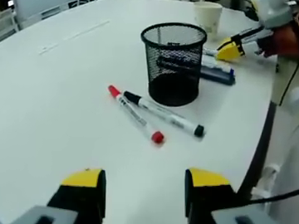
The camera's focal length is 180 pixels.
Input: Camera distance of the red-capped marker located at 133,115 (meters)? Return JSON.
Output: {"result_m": 0.239}
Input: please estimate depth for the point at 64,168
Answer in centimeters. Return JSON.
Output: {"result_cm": 19.5}
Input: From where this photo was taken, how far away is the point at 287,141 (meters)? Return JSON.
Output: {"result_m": 0.281}
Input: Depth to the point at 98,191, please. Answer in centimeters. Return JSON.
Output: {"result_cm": 8.8}
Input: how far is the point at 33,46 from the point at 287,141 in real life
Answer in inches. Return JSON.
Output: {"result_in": 31.9}
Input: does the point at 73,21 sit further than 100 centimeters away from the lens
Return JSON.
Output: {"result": false}
